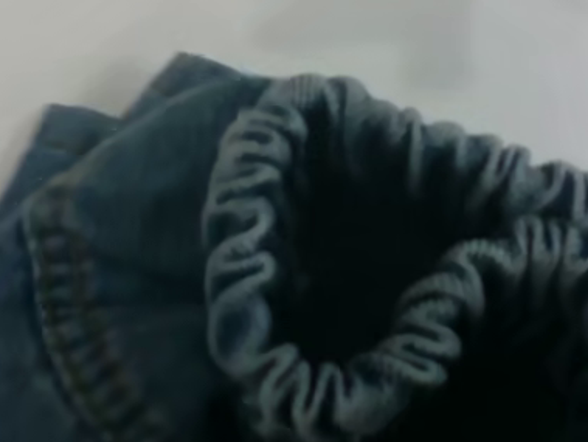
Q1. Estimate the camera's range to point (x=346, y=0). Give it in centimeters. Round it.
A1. 36 centimeters

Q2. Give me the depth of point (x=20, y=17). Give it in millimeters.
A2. 347 millimeters

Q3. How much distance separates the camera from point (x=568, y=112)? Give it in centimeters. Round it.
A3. 37 centimeters

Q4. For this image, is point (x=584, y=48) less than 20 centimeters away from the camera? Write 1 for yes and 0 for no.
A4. 0

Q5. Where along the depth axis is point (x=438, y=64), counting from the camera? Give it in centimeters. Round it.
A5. 36 centimeters

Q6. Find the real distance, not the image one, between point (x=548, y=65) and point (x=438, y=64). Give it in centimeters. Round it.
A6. 4 centimeters

